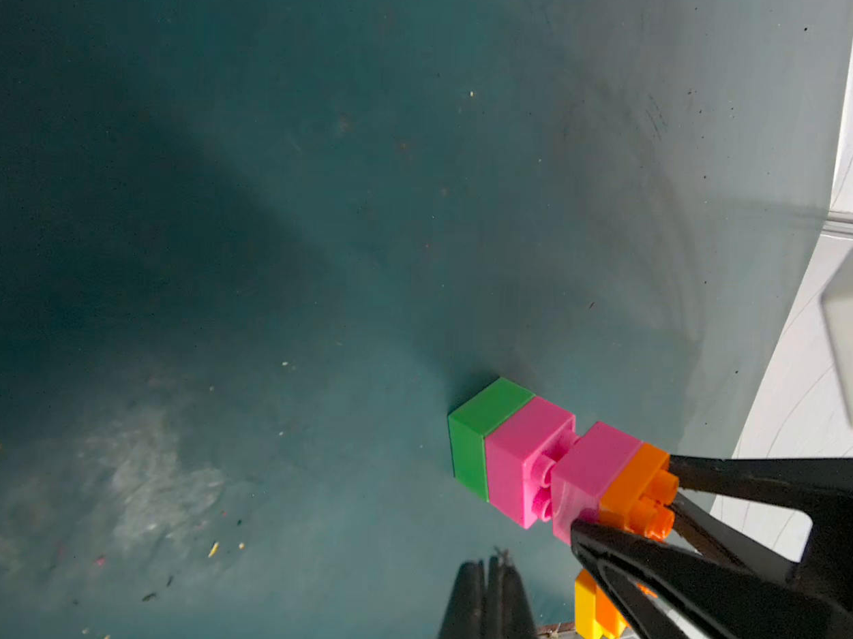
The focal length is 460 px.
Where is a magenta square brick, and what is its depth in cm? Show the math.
Pixel: (532, 440)
Edge pixels: (485, 447), (550, 469)
Size in the image = sqrt((550 - 485)**2 + (469 - 447)**2) = 69 px
True size ~ 2.4 cm
Distance from the camera = focal length * true size / size in the image = 460 * 2.4 / 69 = 16.0 cm
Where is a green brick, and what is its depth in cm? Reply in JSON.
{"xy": [500, 400], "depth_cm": 18.1}
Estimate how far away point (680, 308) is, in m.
0.35
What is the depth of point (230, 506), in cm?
11.9
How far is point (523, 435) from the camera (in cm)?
16.5
